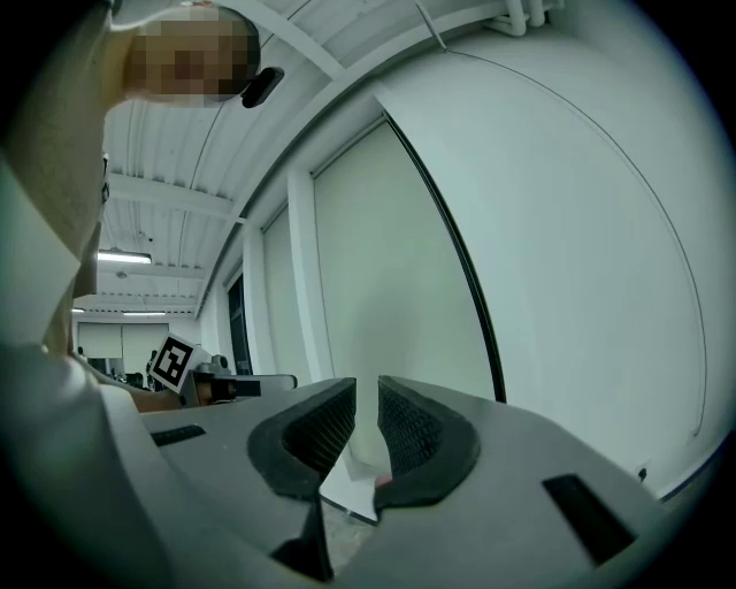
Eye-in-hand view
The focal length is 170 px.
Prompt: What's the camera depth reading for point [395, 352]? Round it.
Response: about 0.8 meters

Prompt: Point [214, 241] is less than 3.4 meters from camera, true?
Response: yes

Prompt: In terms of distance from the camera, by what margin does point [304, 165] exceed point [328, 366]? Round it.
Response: about 0.3 meters

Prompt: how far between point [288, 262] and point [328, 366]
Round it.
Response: about 0.9 meters

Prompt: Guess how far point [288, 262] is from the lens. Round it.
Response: about 1.4 meters

